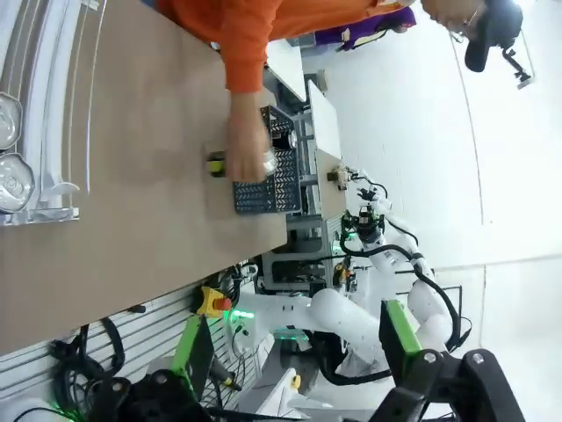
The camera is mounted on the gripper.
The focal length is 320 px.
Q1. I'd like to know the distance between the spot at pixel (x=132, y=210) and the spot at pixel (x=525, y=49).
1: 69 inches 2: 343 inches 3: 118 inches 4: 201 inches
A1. 4: 201 inches

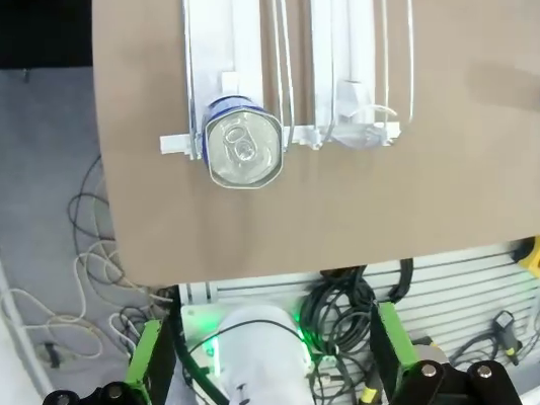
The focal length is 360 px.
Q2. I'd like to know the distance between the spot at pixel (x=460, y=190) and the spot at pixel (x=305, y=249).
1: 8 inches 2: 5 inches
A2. 1: 8 inches

